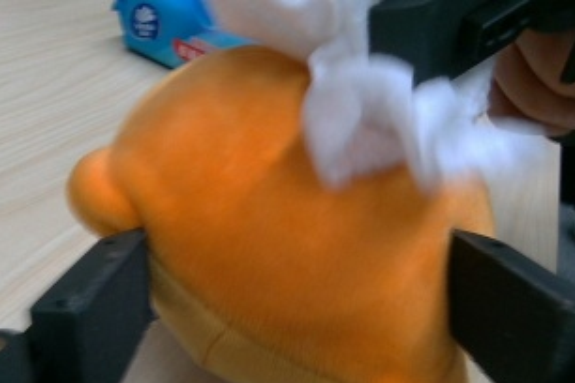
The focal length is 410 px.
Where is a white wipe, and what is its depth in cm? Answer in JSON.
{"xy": [382, 122], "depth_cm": 8.9}
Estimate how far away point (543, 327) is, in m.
0.065
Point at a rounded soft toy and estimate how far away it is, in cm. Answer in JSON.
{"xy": [299, 265], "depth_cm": 9.7}
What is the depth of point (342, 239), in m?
0.096
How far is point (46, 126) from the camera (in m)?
0.259
